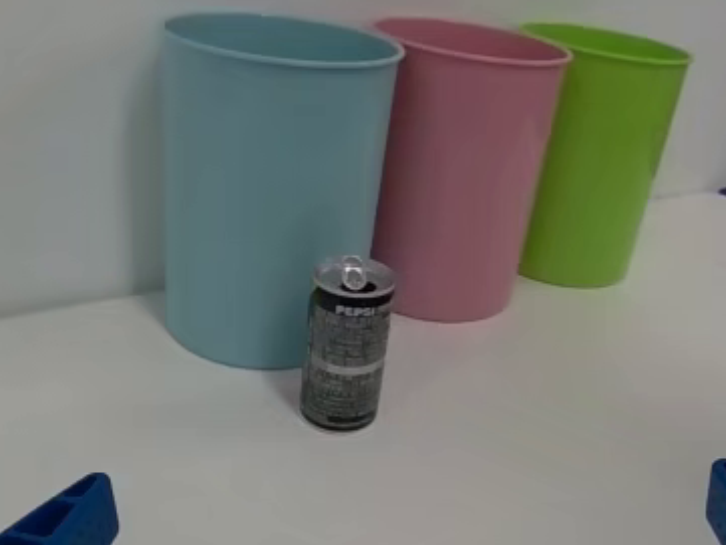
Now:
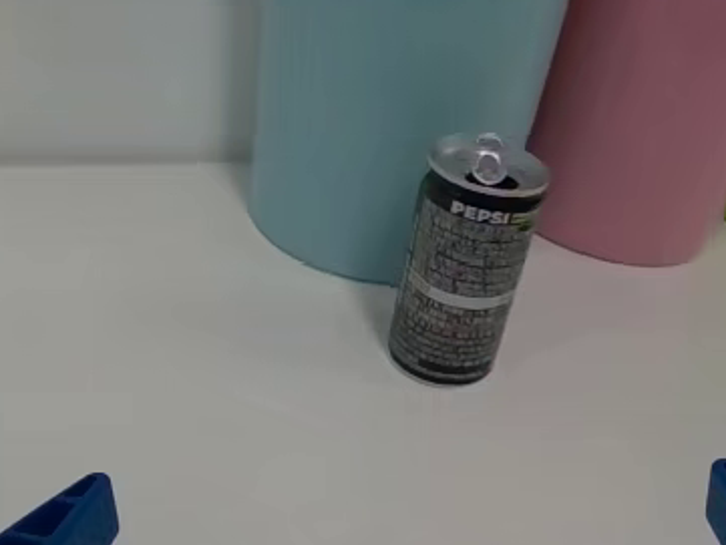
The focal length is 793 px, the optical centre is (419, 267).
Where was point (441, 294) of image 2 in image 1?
[336, 368]
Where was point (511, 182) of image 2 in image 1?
[371, 285]
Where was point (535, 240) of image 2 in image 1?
[392, 318]
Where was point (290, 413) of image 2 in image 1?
[246, 471]
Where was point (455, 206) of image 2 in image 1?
[338, 308]
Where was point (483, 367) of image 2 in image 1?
[371, 413]
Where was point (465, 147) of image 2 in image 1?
[335, 266]
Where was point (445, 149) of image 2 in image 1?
[322, 270]
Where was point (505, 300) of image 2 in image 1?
[380, 364]
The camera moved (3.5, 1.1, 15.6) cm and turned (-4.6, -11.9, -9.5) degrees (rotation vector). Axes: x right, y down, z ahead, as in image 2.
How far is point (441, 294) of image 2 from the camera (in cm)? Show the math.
Match in image 1: (336, 368)
Lens distortion: small
Corrected for the turn = (336, 368) rotated by (4.6, 11.9, 9.5) degrees = (490, 302)
Parallax in x = 490 - 441 = 49 px
Pixels from centre = 490 - 419 = 71 px
Depth = (focal length · move right - pixels from centre · move ahead) / parallax = (793 · 3.5 - 71 · 15.6) / 49 = (2775.5 - 1107.6) / 49 = 1667.9 / 49 = 34.0 cm
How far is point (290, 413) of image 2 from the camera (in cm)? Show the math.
Match in image 1: (246, 471)
Lens distortion: small
Corrected for the turn = (246, 471) rotated by (4.6, 11.9, 9.5) degrees = (389, 383)
Parallax in x = 389 - 290 = 99 px
Pixels from centre = 389 - 419 = -30 px
Depth = (focal length · move right - pixels from centre · move ahead) / parallax = (793 · 3.5 - (-30) · 15.6) / 99 = (2775.5 - (-468)) / 99 = 3243.5 / 99 = 32.8 cm
